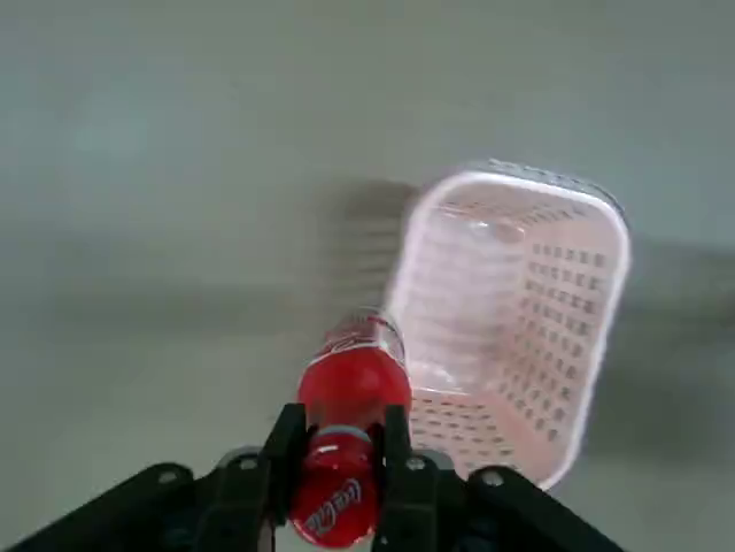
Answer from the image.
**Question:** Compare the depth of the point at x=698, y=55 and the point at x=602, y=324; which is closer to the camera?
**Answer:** the point at x=602, y=324

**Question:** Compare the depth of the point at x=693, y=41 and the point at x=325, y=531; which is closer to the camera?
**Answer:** the point at x=325, y=531

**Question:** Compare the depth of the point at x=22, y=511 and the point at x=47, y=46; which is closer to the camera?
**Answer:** the point at x=47, y=46

